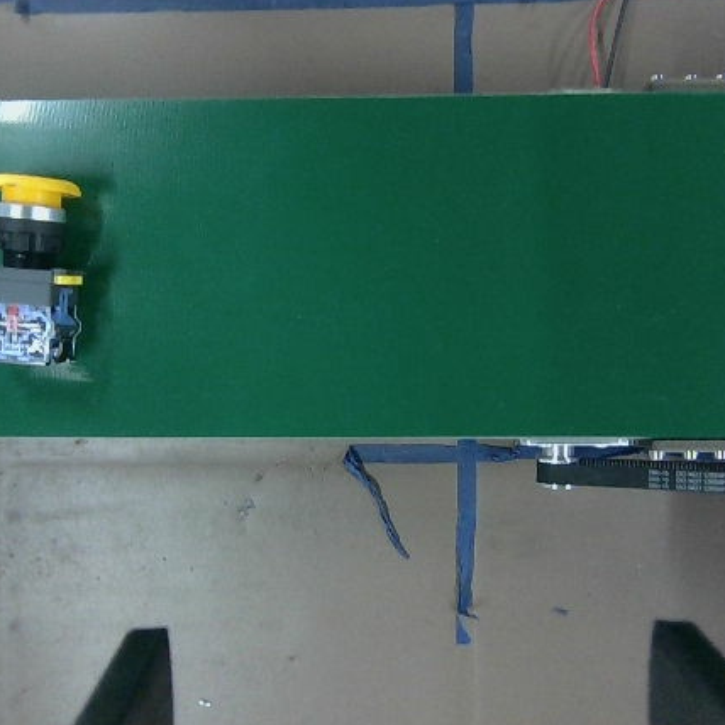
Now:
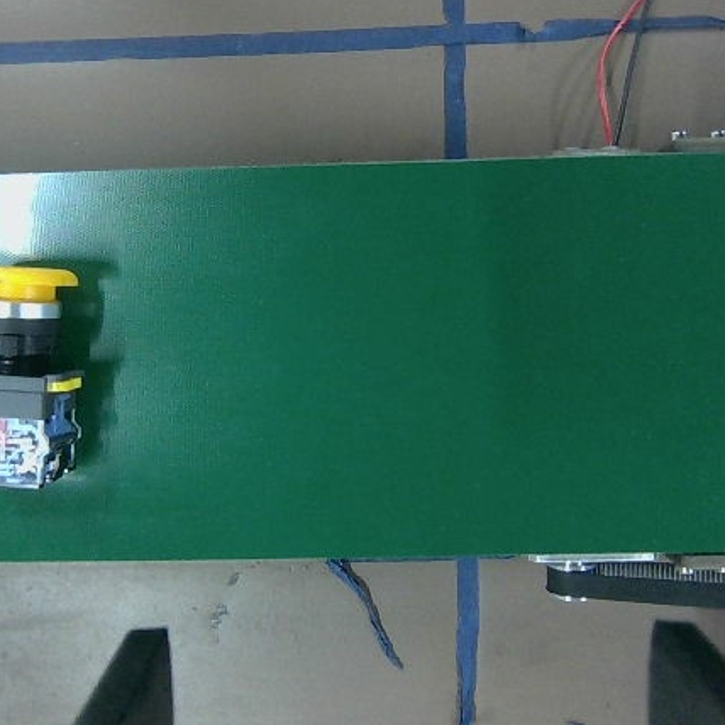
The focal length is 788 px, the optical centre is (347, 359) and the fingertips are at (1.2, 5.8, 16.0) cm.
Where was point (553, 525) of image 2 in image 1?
[544, 412]
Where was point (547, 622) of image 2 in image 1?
[536, 518]
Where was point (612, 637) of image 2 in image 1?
[593, 532]
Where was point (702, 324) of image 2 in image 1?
[679, 236]
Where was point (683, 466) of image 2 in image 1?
[658, 362]
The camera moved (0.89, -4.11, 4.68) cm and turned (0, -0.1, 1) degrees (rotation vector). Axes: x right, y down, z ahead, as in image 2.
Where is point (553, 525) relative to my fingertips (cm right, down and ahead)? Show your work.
Match in image 1: (544, 412)
Lens distortion: small
With the camera's turn undone = (544, 412) rotated by (0, 0.1, -1) degrees = (546, 409)
Shift in y = 409 − 525 = -116 px
Pixels from centre = 409 − 359 = 50 px
Depth = (focal length × move down − pixels from centre × move ahead) ÷ shift = (788 × (-4.11) − 50 × 4.68) ÷ (-116) = (-3238.68 − 234) ÷ (-116) = -3472.68 ÷ (-116) = 29.9 cm
Right of the camera = (x − centre x) × depth ÷ focal length = (553 − 347) × 29.9 ÷ 788 = 7.8 cm
Down from the camera = (y − centre y) × depth ÷ focal length = (525 − 359) × 29.9 ÷ 788 = 6.3 cm
From the fingertips = (right, down, depth) − fingertips = (7.8, 6.3, 29.9) − (1.2, 5.8, 16.0) = (6.6, 0.5, 13.9) cm
Is that point where the fingertips would close? no
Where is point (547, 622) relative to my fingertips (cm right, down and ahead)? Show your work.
Match in image 1: (536, 518)
Lens distortion: small
With the camera's turn undone = (536, 518) rotated by (0, 0.1, -1) degrees = (540, 515)
Shift in y = 515 − 622 = -107 px
Pixels from centre = 515 − 359 = 156 px
Depth = (focal length × move down − pixels from centre × move ahead) ÷ shift = (788 × (-4.11) − 156 × 4.68) ÷ (-107) = (-3238.68 − 730.08) ÷ (-107) = -3968.76 ÷ (-107) = 37.1 cm
Right of the camera = (x − centre x) × depth ÷ focal length = (547 − 347) × 37.1 ÷ 788 = 9.4 cm
Down from the camera = (y − centre y) × depth ÷ focal length = (622 − 359) × 37.1 ÷ 788 = 12.4 cm
From the fingertips = (right, down, depth) − fingertips = (9.4, 12.4, 37.1) − (1.2, 5.8, 16.0) = (8.2, 6.6, 21.1) cm
Is that point where the fingertips would close? no
